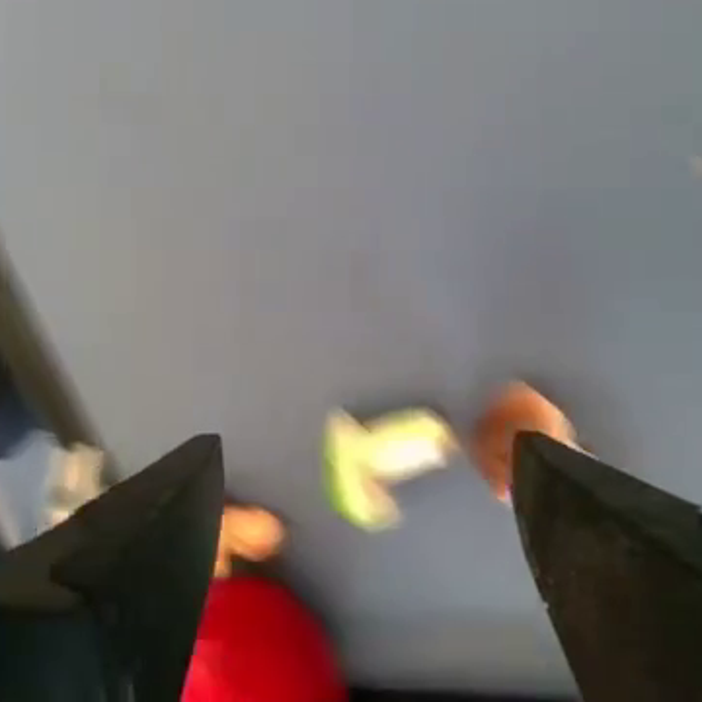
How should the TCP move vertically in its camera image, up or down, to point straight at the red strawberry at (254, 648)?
Down.
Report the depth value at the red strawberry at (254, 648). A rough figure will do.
18 cm.
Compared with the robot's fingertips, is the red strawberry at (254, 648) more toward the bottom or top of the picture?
Bottom.
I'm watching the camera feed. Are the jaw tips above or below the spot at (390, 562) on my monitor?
Above.
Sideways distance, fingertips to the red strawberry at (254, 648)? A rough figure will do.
3 cm to the left.
